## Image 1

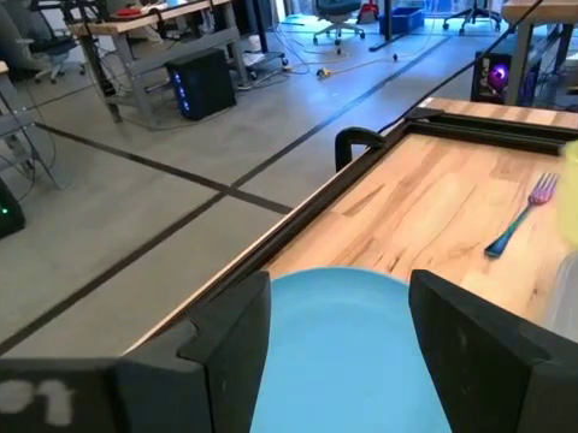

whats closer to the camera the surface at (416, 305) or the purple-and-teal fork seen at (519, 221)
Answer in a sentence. The surface at (416, 305) is closer to the camera.
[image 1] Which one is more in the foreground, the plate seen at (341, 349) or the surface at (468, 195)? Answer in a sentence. The nearer one is the plate seen at (341, 349).
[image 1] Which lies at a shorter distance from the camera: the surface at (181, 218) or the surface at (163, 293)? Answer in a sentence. The surface at (163, 293) is the nearer one.
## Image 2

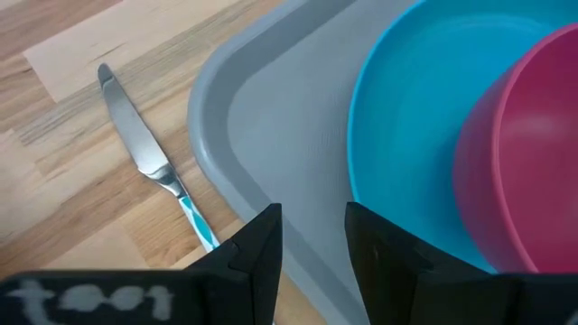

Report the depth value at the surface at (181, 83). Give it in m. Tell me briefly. 0.205 metres, roughly.
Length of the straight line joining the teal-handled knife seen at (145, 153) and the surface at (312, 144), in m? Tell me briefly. Estimated: 0.112 metres.
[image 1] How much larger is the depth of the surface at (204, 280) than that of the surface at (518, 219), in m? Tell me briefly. 1.325 metres.
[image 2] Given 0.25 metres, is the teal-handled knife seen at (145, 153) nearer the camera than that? Yep
